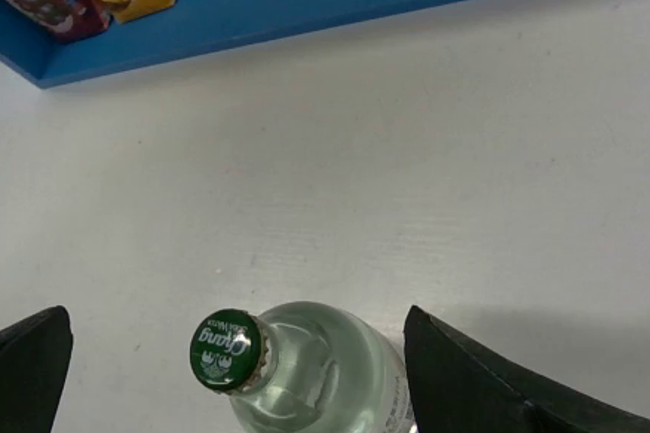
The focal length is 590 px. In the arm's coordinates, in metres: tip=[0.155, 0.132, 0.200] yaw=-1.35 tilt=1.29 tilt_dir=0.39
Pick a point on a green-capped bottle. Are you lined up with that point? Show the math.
Green-capped bottle: pixel (313, 381)
Going straight down, the gripper lands at: (356, 374)
Offset right in the image ≈ -0.012 m
Offset up in the image ≈ -0.003 m
Image right, in the arm's axes = (cos(yaw), sin(yaw)) = (cos(-1.35), sin(-1.35)) = (0.219, -0.976)
Image up, in the arm's axes = (-sin(yaw), cos(yaw)) = (0.976, 0.219)
Move = offset right × image right + offset up × image up = -0.012 × (0.219, -0.976) + (-0.003) × (0.976, 0.219) = (-0.006, 0.011) m
New position = tip + move = (0.155, 0.132) + (-0.006, 0.011) = (0.149, 0.143) m
Length of the move = √((-0.006)² + 0.011²) = 0.013 m
Lined up (within 0.02 m)? 0.013 < 0.02, so yes
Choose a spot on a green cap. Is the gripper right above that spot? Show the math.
Green cap: pixel (229, 338)
Going straight down, the gripper lands at: (356, 374)
Offset right in the image ≈ -0.023 m
Offset up in the image ≈ 0.006 m
Image right, in the arm's axes = (cos(yaw), sin(yaw)) = (cos(-1.35), sin(-1.35)) = (0.219, -0.976)
Image up, in the arm's axes = (-sin(yaw), cos(yaw)) = (0.976, 0.219)
Move = offset right × image right + offset up × image up = -0.023 × (0.219, -0.976) + 0.006 × (0.976, 0.219) = (0.001, 0.024) m
New position = tip + move = (0.155, 0.132) + (0.001, 0.024) = (0.156, 0.156) m
Length of the move = √(0.001² + 0.024²) = 0.024 m
Lined up (within 0.02 m)? 0.024 ≥ 0.02, so no
